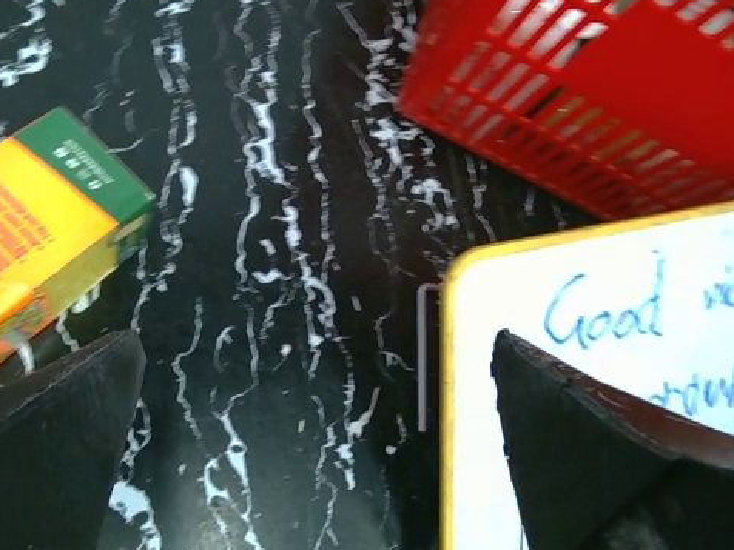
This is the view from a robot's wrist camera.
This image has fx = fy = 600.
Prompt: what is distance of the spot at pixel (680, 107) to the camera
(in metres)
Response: roughly 0.377 m

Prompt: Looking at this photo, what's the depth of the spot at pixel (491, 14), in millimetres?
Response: roughly 350 mm

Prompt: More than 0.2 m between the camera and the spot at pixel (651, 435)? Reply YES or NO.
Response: NO

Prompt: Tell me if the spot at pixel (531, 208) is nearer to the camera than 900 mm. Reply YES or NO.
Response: YES

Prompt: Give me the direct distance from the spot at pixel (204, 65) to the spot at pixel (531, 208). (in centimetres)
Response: roughly 27.8 cm

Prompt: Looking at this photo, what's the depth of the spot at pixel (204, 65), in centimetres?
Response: roughly 41.0 cm

